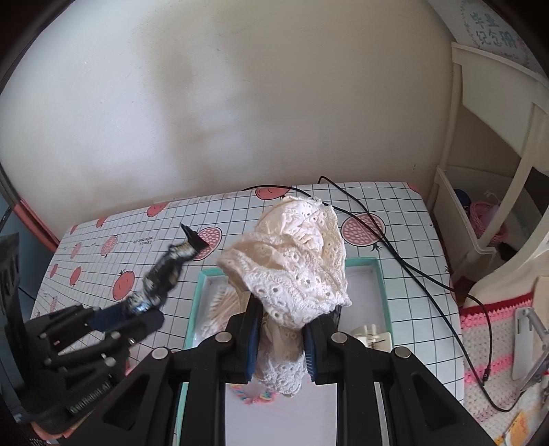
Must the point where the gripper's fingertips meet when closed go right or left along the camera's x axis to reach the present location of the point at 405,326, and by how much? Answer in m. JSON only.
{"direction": "right", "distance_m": 0.148}

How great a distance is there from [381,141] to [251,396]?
462mm

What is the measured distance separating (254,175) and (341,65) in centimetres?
29.5

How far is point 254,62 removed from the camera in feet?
0.837

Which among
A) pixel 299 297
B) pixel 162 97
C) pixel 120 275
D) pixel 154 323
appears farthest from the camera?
pixel 120 275

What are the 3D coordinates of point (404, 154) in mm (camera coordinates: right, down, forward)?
(258, -181, 351)

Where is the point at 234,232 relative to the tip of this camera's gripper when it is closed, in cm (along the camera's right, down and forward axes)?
(-7.4, -5.4, 21.8)

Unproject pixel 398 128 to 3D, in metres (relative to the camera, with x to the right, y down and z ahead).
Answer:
(0.228, -0.218, 0.311)

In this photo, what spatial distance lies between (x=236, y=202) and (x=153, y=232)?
199 mm

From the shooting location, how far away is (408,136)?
0.318m

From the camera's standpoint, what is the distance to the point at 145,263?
35.1cm

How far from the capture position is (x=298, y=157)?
15.98 inches

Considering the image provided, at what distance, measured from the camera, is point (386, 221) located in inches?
11.62

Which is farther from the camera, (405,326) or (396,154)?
(396,154)

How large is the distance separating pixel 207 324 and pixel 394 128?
0.446 metres

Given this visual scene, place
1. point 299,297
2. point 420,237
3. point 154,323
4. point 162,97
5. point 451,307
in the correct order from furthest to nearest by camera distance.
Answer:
point 162,97 → point 420,237 → point 451,307 → point 154,323 → point 299,297

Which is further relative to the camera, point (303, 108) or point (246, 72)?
point (303, 108)

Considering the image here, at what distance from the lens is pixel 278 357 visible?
8.9 cm

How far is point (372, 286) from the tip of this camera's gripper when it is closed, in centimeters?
16.0

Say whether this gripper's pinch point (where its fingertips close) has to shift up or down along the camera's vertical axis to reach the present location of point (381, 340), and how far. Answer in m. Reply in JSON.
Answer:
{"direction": "down", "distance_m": 0.054}

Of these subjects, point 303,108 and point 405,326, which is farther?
point 303,108

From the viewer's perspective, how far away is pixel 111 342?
3.65 inches

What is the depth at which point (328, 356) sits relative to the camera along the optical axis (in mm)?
71

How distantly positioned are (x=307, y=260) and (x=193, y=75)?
15.67 inches

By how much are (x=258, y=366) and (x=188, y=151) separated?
455 mm

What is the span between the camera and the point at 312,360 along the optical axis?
72 millimetres

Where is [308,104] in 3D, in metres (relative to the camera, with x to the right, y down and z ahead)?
(0.052, -0.244, 0.312)
